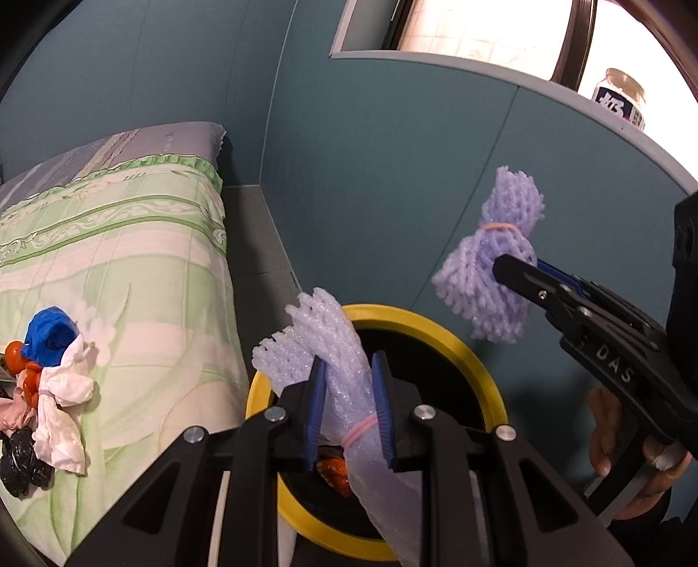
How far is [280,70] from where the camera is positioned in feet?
3.436

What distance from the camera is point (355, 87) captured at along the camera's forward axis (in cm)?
51.6

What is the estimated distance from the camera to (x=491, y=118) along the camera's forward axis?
265 millimetres

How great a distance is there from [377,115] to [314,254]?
19.69 inches

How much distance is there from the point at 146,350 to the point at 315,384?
232 millimetres

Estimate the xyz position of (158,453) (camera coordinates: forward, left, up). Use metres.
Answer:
(0.156, 0.164, -0.135)

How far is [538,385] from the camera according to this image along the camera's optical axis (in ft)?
0.896

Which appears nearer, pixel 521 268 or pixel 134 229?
pixel 521 268

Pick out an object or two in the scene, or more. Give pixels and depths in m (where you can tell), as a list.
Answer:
- jar (620, 98)
- pale foam net (336, 371)
- yellow-rimmed bin (476, 362): 0.287 m

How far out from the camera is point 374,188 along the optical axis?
0.536 m

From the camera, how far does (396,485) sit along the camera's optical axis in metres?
0.075

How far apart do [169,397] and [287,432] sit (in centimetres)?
20.2

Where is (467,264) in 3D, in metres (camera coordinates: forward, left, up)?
(0.137, -0.065, 0.018)

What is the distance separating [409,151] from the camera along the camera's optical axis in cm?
41.9

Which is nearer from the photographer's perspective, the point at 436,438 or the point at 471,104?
the point at 436,438

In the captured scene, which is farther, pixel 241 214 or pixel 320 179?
pixel 241 214

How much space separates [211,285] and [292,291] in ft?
2.248

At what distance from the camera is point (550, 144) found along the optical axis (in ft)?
0.677
